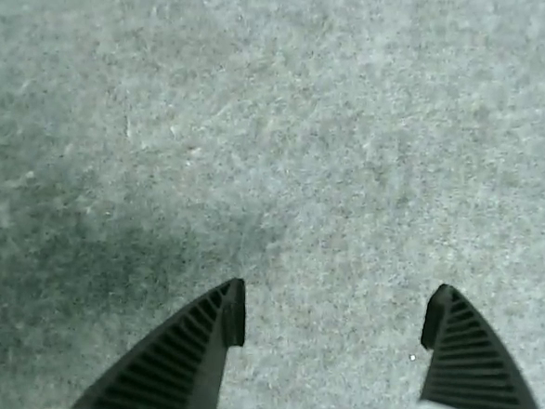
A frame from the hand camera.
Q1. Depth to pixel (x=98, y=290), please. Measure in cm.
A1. 19.3 cm or so.

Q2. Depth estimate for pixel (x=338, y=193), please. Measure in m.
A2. I'd say 0.200 m.

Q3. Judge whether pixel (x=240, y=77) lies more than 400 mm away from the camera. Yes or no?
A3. No

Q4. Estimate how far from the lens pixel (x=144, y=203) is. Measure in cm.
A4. It's roughly 19.9 cm from the lens.

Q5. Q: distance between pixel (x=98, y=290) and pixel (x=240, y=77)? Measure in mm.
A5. approx 122 mm

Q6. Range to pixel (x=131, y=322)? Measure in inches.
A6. I'd say 7.5 in.

